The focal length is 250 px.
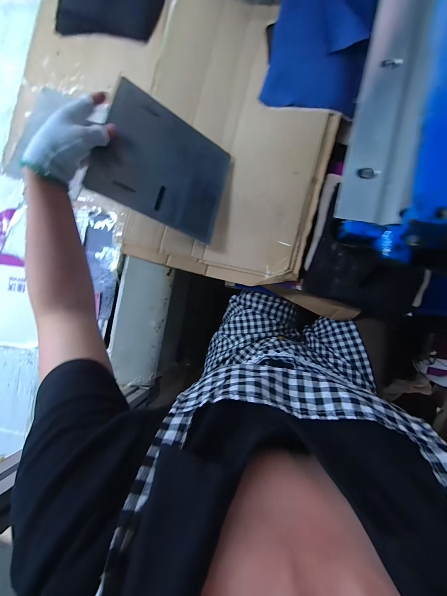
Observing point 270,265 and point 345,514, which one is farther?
point 270,265

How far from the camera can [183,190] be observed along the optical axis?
0.430m

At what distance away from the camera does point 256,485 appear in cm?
17.4

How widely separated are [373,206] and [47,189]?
403 mm

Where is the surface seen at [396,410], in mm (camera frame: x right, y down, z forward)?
(172, 112, 246)

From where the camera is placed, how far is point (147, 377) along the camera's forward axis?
532 mm

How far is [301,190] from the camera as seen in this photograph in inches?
18.19

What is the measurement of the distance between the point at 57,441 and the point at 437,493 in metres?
0.275

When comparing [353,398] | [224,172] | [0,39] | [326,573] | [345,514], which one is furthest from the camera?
[0,39]

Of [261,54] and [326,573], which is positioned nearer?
[326,573]

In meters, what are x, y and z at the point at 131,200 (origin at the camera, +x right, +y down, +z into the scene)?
(-0.145, -0.153, 0.386)

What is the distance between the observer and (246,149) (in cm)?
49.7

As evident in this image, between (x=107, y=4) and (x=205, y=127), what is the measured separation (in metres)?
0.354

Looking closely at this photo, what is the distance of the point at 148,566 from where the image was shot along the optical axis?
0.408ft

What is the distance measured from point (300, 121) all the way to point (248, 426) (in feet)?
1.736

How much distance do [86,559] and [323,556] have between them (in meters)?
0.130

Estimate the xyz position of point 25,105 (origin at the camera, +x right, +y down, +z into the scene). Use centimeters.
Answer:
(-47.2, -45.8, 58.8)

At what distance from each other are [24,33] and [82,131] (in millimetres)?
612

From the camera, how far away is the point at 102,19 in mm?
553

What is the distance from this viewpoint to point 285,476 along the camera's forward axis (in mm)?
189

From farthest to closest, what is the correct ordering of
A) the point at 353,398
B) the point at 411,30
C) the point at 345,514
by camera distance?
the point at 411,30
the point at 353,398
the point at 345,514

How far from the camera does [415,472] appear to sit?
18.7 centimetres

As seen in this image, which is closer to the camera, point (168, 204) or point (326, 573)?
point (326, 573)
